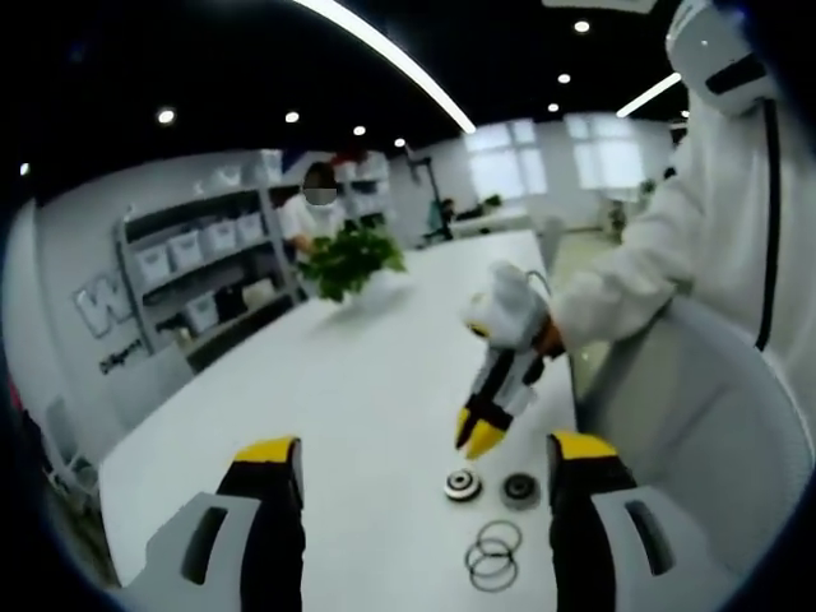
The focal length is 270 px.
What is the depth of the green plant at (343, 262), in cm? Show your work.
Physical span ≈ 30.3 cm
Endpoints: (309, 279), (391, 239)
Span in the image = √((391 - 309)² + (279 - 239)²) = 91 px
Depth = focal length · physical span / span in the image = 270 · 30.3 / 91 = 89.9 cm
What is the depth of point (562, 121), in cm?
361.7
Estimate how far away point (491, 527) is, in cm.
20.5
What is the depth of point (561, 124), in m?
3.655
